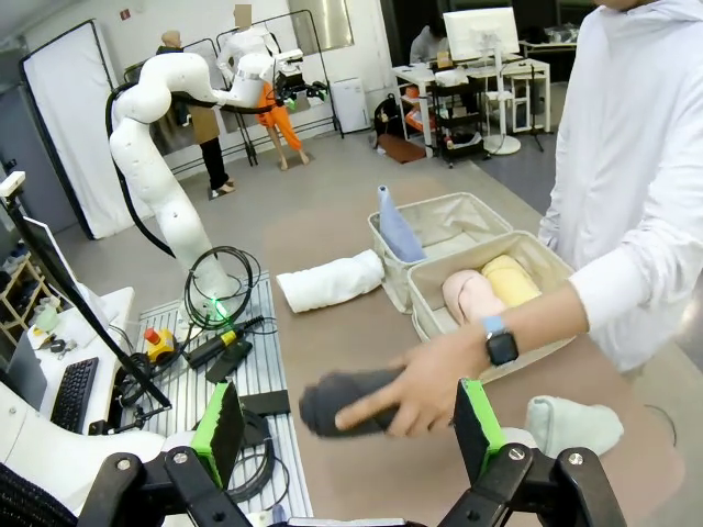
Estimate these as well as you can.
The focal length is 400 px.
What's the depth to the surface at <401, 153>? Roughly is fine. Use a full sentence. The surface at <401, 153> lies at roughly 353 cm from the camera.
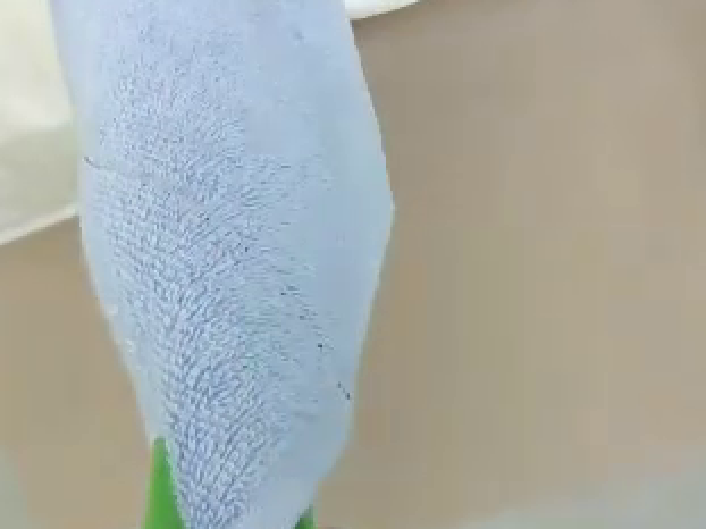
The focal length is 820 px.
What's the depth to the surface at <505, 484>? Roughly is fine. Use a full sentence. The surface at <505, 484> lies at roughly 64 cm from the camera.
